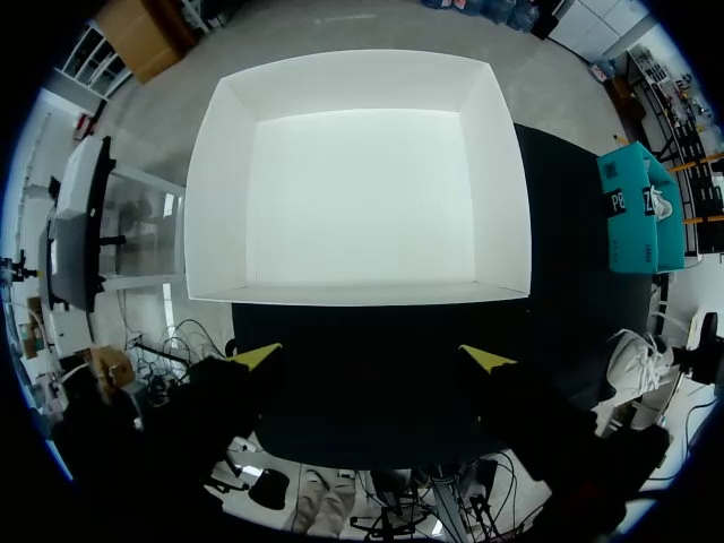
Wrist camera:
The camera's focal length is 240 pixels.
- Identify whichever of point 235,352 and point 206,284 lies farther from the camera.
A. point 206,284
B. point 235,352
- B. point 235,352
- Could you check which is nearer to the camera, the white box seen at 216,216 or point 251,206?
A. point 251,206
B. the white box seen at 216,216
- B. the white box seen at 216,216
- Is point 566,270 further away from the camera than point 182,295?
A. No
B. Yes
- A. No
